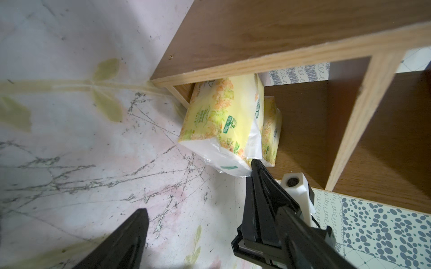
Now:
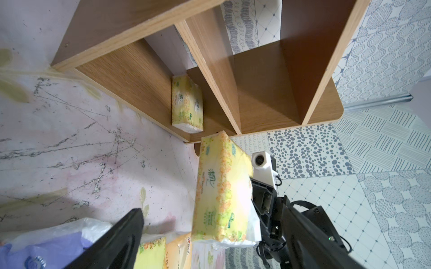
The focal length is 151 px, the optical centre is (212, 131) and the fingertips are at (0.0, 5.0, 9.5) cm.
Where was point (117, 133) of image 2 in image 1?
[191, 159]
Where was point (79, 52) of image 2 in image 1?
[186, 71]
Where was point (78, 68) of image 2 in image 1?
[176, 86]
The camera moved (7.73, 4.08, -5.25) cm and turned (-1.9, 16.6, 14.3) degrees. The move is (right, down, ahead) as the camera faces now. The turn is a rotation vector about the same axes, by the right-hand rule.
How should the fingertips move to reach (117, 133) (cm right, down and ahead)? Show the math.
Same point in image 1: (191, 159)
Lens distortion: small
Without the rotation = (191, 159) rotated by (1.9, -16.6, -14.3) degrees = (152, 166)
Parallax in x = 152 − 117 = 35 px
Pixels from centre = 152 − 212 = -60 px
Depth = (focal length × move right − pixels from centre × move ahead) / parallax = (151 × 7.73 − (-60) × (-5.25)) / 35 = (1167.23 − 315) / 35 = 852.23 / 35 = 24.3 cm
Right of the camera = (x − centre x) × depth / focal length = (117 − 212) × 24.3 / 151 = -15.3 cm
Down from the camera = (y − centre y) × depth / focal length = (133 − 131) × 24.3 / 151 = 0.3 cm
From the fingertips = (right, down, depth) − fingertips = (-15.3, 0.3, 24.3) − (0.0, 5.0, 9.5) = (-15.3, -4.7, 14.8) cm
Between the fingers? no
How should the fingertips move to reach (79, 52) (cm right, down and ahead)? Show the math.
Same point in image 1: (186, 71)
Lens distortion: small
Without the rotation = (186, 71) rotated by (1.9, -16.6, -14.3) degrees = (119, 73)
Parallax in x = 119 − 79 = 40 px
Pixels from centre = 119 − 212 = -93 px
Depth = (focal length × move right − pixels from centre × move ahead) / parallax = (151 × 7.73 − (-93) × (-5.25)) / 40 = (1167.23 − 488.25) / 40 = 678.98 / 40 = 17.0 cm
Right of the camera ≈ -15.0 cm
Down from the camera ≈ -8.4 cm
From the fingertips = (right, down, depth) − fingertips = (-15.0, -8.4, 17.0) − (0.0, 5.0, 9.5) = (-15.0, -13.4, 7.5) cm
Between the fingers? no
